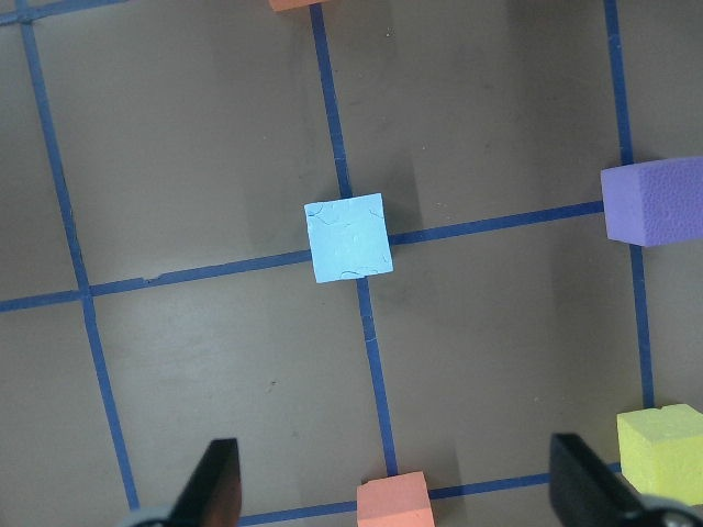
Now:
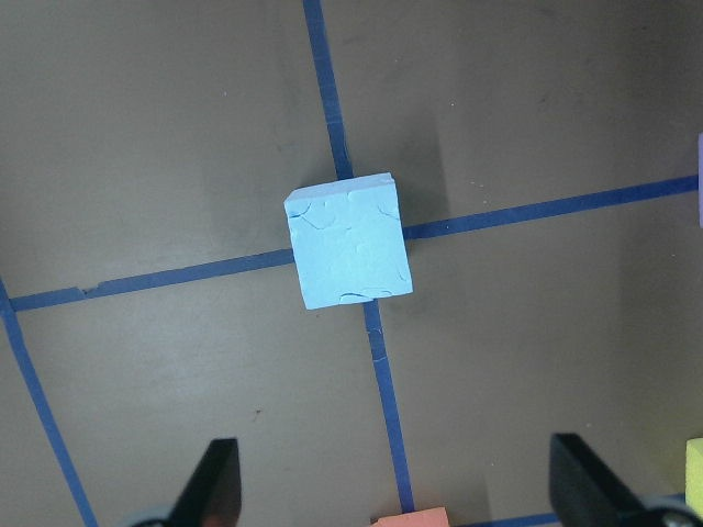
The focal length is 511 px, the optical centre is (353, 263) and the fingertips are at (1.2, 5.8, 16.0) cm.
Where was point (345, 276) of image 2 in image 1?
[345, 258]
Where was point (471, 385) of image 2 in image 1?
[442, 363]
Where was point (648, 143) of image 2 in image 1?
[564, 176]
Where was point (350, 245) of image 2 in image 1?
[349, 236]
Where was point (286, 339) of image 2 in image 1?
[298, 322]
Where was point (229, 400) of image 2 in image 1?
[250, 372]
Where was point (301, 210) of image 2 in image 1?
[315, 210]
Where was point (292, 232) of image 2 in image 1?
[309, 226]
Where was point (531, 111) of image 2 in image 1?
[479, 153]
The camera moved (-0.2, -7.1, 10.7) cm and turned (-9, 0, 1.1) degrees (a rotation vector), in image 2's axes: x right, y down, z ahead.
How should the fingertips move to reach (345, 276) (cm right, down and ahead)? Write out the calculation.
Same point in image 1: (345, 258)
Lens distortion: small
Corrected for the turn = (345, 258) rotated by (9, 0, -1.1) degrees = (344, 177)
Disparity in y = 177 - 276 = -99 px
Pixels from centre = 177 - 263 = -86 px
Depth = (focal length · move down - pixels from centre · move ahead) / disparity = (511 · (-7.1) - (-86) · 10.7) / (-99) = (-3628.1 - (-920.2)) / (-99) = -2707.9 / (-99) = 27.4 cm
Right of the camera = (x - centre x) · depth / focal length = (345 - 353) · 27.4 / 511 = -0.4 cm
Down from the camera = (y - centre y) · depth / focal length = (276 - 263) · 27.4 / 511 = 0.7 cm
Offset = (right, down, depth) - fingertips = (-0.4, 0.7, 27.4) - (1.2, 5.8, 16.0) = (-1.6, -5.1, 11.4) cm
Is that point where the fingertips would close? no
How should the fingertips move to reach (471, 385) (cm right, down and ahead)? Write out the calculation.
Same point in image 1: (442, 363)
Lens distortion: small
Corrected for the turn = (442, 363) rotated by (9, 0, -1.1) degrees = (442, 280)
Disparity in y = 280 - 385 = -105 px
Pixels from centre = 280 - 263 = 17 px
Depth = (focal length · move down - pixels from centre · move ahead) / disparity = (511 · (-7.1) - 17 · 10.7) / (-105) = (-3628.1 - 181.9) / (-105) = -3810 / (-105) = 36.3 cm
Right of the camera = (x - centre x) · depth / focal length = (471 - 353) · 36.3 / 511 = 8.4 cm
Down from the camera = (y - centre y) · depth / focal length = (385 - 263) · 36.3 / 511 = 8.7 cm
Offset = (right, down, depth) - fingertips = (8.4, 8.7, 36.3) - (1.2, 5.8, 16.0) = (7.2, 2.9, 20.3) cm
Is that point where the fingertips would close? no
